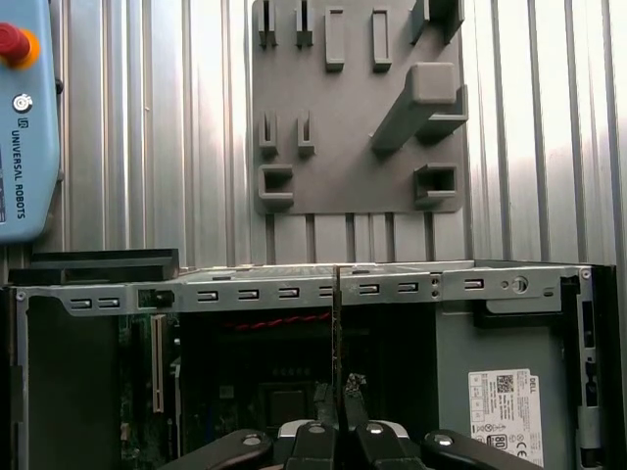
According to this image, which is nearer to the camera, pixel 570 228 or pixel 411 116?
pixel 411 116

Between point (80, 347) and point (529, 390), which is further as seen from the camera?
point (80, 347)

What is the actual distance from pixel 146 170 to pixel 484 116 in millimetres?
343

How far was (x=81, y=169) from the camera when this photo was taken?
379mm

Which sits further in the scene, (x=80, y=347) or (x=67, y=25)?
(x=67, y=25)

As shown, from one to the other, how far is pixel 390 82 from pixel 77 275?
1.053 feet

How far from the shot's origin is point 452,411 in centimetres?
22.8

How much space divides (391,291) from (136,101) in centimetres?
32.1

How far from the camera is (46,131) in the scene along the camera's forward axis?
1.128 feet

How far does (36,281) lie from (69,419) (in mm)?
124

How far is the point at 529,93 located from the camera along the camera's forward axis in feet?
1.295

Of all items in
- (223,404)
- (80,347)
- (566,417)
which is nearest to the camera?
(566,417)

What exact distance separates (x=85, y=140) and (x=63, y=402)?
9.59 inches

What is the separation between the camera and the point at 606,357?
0.220 m

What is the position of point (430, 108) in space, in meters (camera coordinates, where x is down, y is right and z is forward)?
(-0.086, 0.077, 0.253)

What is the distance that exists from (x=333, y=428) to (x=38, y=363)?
22.8 cm

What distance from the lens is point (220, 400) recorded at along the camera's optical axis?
1.189 ft

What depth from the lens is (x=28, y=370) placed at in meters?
0.224

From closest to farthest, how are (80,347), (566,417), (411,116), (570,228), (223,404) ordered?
(566,417)
(411,116)
(80,347)
(223,404)
(570,228)

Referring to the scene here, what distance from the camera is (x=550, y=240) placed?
389mm

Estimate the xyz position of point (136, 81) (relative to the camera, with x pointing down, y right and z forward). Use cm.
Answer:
(-15.8, -17.5, 38.4)

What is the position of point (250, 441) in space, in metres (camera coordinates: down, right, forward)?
(0.055, -0.017, 0.106)

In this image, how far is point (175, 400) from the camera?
0.961ft
